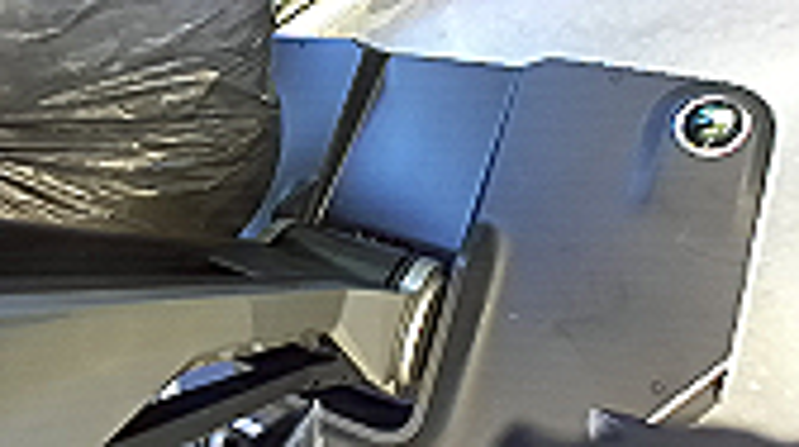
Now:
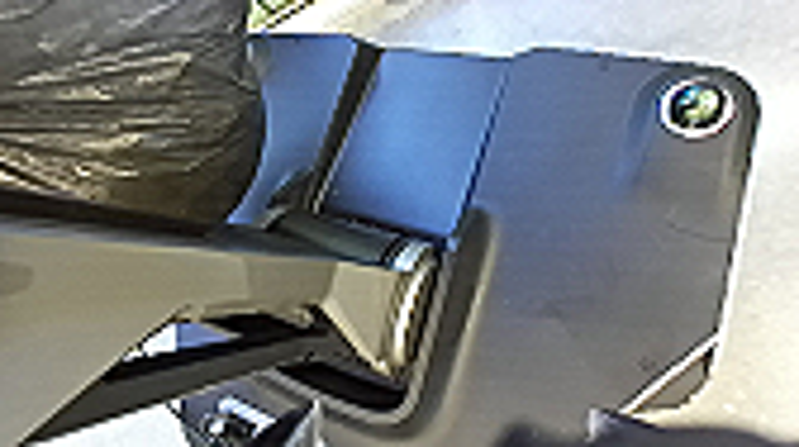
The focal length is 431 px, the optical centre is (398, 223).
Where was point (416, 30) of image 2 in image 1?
[403, 34]
